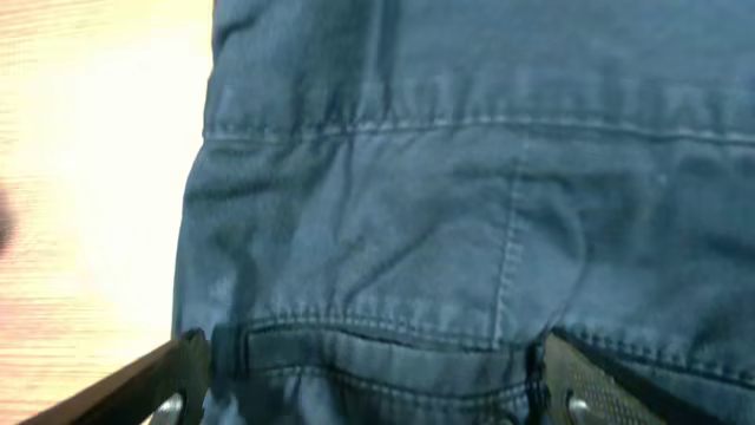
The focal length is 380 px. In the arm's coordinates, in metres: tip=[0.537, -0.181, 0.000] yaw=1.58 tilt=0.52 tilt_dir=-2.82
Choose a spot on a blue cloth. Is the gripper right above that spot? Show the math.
Blue cloth: pixel (470, 188)
Spot straight below the gripper: (382, 335)
Error right in the picture ≈ 0.024 m
Error up in the picture ≈ 0.042 m
Picture right, in the arm's axes = (cos(yaw), sin(yaw)) = (cos(1.58), sin(1.58)) = (-0.009, 1.000)
Picture up, in the arm's axes = (-sin(yaw), cos(yaw)) = (-1.000, -0.009)
Move = error right × picture right + error up × picture up = 0.024 × (-0.009, 1.000) + 0.042 × (-1.000, -0.009) = (-0.042, 0.024) m
Goal = tip + move = (0.537, -0.181) + (-0.042, 0.024) = (0.495, -0.157) m
Length of the move = √((-0.042)² + 0.024²) = 0.048 m
Lined up (within 0.02 m)? 0.048 ≥ 0.02, so no
